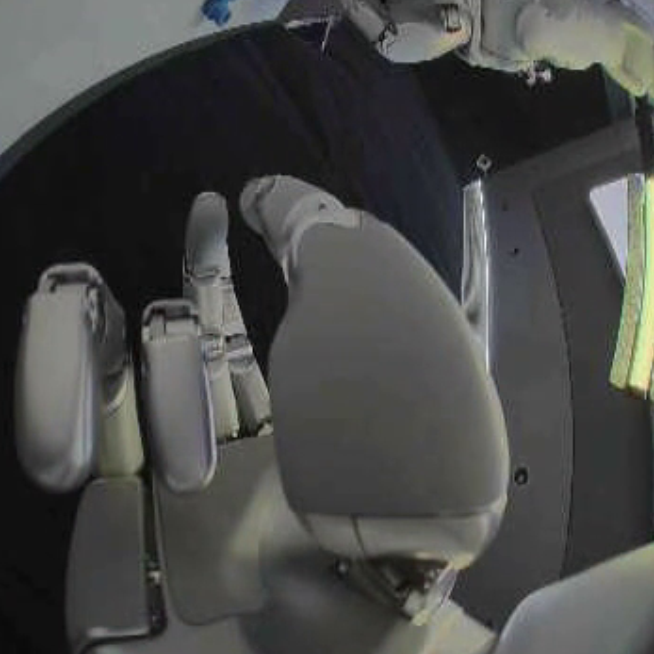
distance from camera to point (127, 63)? It's 10.9 centimetres away.
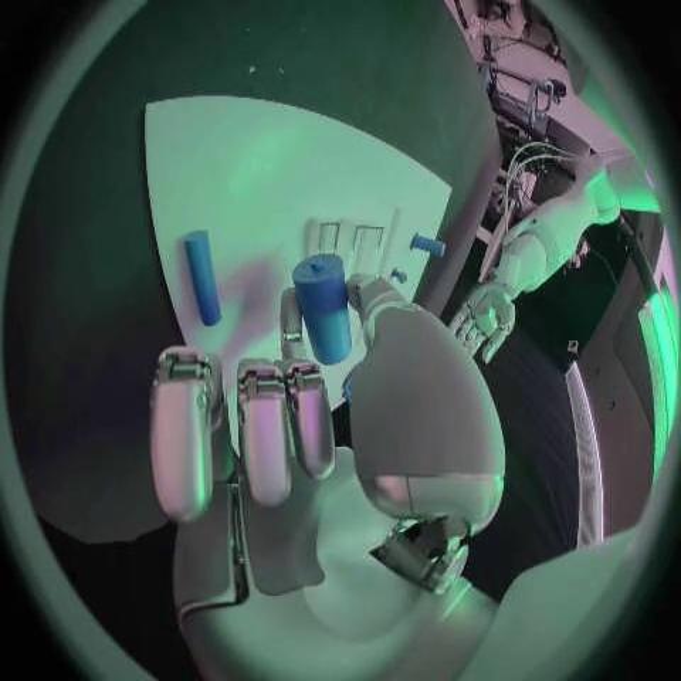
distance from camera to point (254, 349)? It's 16.2 centimetres away.
